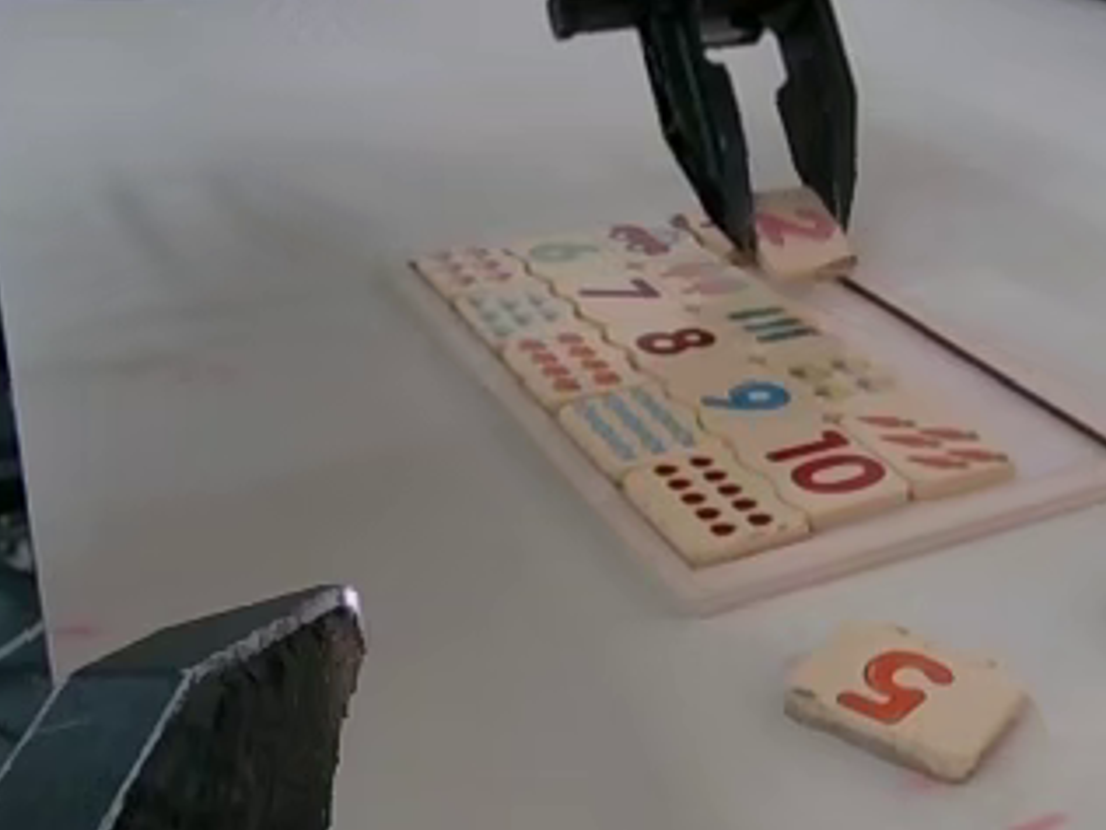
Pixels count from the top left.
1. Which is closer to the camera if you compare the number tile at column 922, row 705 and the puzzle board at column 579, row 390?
the number tile
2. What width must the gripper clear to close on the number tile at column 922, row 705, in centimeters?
3.6 cm
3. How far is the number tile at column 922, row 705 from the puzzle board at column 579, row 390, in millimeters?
136 mm
